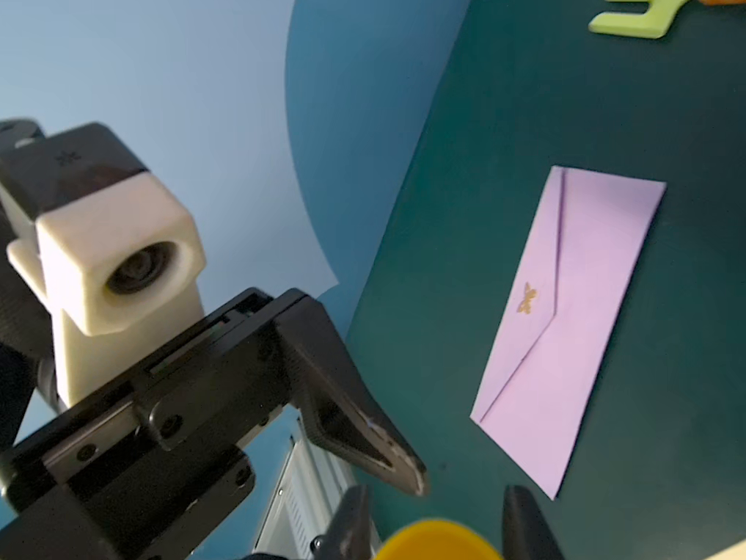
How long do you think the lilac envelope at pixel x=594, y=207 is in cm?

A ruler laid along the lilac envelope at pixel x=594, y=207 would read about 22.1 centimeters.

